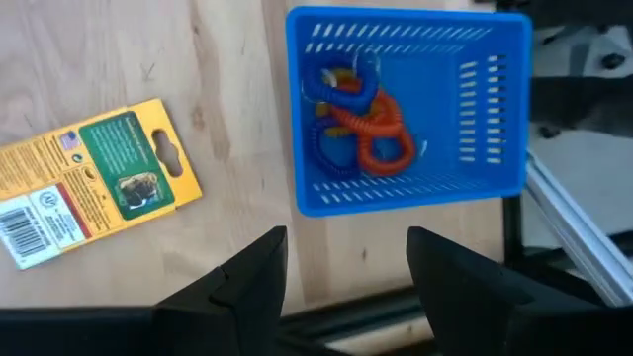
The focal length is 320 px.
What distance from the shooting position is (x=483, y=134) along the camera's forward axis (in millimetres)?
242

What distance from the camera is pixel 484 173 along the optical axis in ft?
0.796

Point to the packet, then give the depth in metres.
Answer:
(94, 178), 0.196 metres

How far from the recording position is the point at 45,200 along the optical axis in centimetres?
19.0

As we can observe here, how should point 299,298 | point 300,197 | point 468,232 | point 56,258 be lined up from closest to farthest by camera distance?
point 300,197, point 56,258, point 299,298, point 468,232

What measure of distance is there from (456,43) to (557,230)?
0.157m

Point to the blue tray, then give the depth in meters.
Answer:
(495, 119), 0.231 meters

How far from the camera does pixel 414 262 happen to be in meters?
0.099

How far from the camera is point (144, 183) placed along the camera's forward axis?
0.671 feet

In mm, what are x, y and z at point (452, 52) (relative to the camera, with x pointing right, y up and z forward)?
(104, 100, 247)

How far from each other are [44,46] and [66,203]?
0.095 m

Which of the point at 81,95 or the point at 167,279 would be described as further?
the point at 167,279

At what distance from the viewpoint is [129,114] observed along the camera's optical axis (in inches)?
7.75

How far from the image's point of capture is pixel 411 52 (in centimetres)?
23.5

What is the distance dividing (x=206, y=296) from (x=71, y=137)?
0.615ft

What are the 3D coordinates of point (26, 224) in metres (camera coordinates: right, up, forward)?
(-0.174, -0.026, 0.188)

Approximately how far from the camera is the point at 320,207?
0.617ft

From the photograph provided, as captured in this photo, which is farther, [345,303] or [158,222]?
[345,303]

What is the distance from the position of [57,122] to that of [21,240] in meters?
0.074
